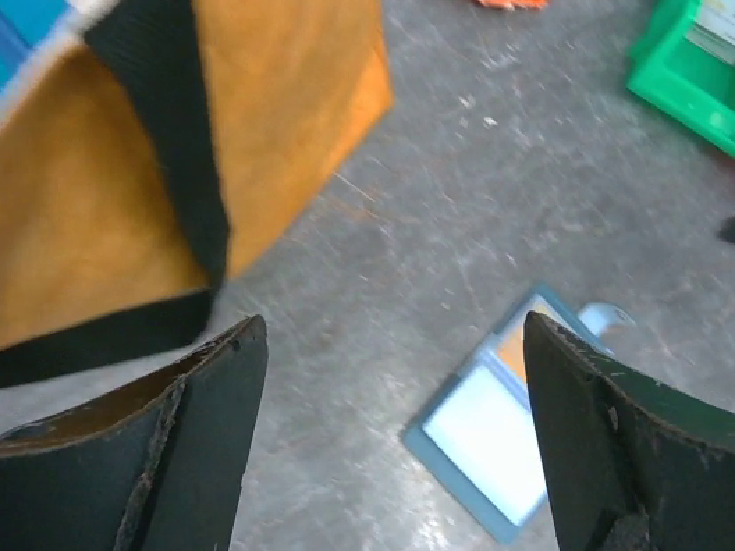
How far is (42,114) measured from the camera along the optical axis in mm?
136

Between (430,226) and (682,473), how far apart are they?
1.122ft

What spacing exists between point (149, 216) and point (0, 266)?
51 mm

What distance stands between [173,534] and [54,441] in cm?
3.3

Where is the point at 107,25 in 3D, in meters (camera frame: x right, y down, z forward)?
(-0.058, -0.056, 0.123)

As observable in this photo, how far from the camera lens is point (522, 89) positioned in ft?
1.45

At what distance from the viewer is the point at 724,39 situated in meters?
0.48

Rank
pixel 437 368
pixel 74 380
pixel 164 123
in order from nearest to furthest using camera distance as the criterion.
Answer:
pixel 164 123, pixel 74 380, pixel 437 368

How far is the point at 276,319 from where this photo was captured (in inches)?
14.26

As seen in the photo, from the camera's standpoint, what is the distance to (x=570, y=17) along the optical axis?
46.9cm

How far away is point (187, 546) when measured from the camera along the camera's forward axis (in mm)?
99

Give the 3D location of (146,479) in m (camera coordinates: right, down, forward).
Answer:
(-0.033, 0.031, 0.084)

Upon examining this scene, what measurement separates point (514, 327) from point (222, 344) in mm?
310

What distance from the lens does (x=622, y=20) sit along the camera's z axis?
19.05 inches

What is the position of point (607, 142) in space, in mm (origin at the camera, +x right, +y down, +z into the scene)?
(206, -114, 452)

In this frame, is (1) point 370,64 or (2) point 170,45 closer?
(2) point 170,45

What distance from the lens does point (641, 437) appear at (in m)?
0.07

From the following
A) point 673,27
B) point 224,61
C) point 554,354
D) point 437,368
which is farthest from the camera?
point 673,27

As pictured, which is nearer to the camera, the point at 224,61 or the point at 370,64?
the point at 224,61

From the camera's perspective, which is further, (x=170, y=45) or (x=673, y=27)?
(x=673, y=27)

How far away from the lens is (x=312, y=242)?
377mm

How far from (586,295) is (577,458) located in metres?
0.34

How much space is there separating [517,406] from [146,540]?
330mm
